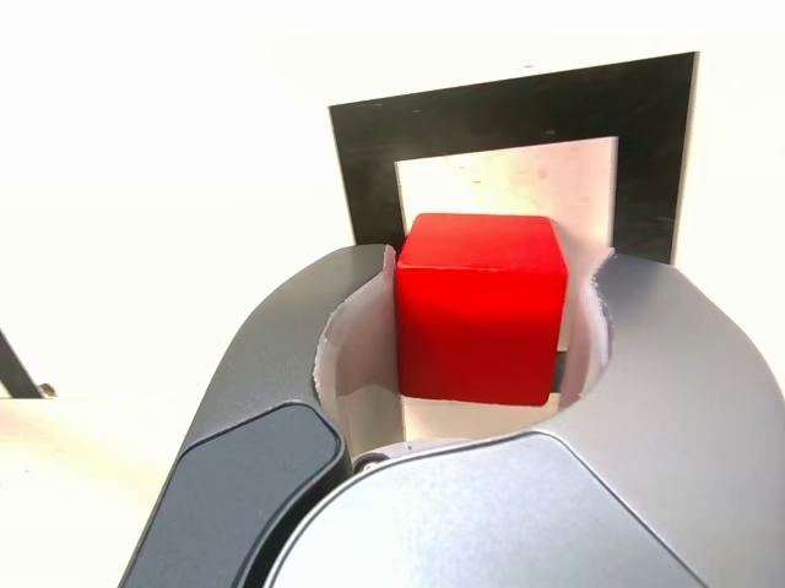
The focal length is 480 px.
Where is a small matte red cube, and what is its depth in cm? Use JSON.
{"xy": [481, 278], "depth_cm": 11.3}
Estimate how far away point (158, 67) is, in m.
0.14
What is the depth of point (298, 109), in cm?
14.3
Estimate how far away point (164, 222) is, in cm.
16.9
